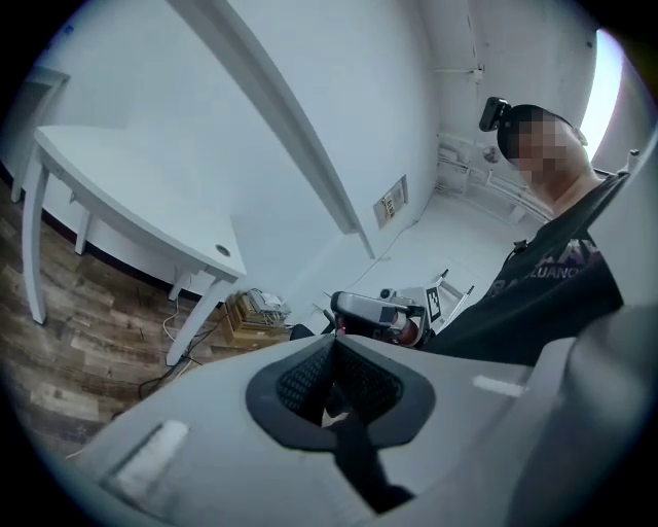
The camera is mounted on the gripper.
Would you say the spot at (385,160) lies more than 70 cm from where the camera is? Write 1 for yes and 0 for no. 1
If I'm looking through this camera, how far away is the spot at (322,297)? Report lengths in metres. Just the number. 1.913
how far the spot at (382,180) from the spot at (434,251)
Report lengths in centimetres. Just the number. 121.6
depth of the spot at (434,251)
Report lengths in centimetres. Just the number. 183.3
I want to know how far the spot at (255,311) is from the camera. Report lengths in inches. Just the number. 41.9
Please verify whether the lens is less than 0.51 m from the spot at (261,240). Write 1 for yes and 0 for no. 0
